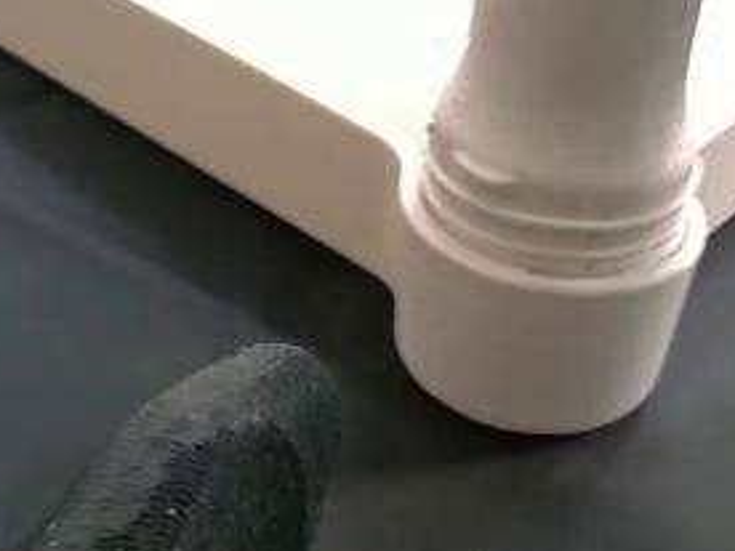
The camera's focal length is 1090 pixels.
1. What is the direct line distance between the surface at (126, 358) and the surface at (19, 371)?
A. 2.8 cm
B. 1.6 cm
B
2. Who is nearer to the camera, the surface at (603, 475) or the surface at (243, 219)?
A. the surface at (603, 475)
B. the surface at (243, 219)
A
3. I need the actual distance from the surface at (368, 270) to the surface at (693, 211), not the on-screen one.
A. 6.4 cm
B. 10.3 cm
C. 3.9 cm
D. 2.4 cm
A
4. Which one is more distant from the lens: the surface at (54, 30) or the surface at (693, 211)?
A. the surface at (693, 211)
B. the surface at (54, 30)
B
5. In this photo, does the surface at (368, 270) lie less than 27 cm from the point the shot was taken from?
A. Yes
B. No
A
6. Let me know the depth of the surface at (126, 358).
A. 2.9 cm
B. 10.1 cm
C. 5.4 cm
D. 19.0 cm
D
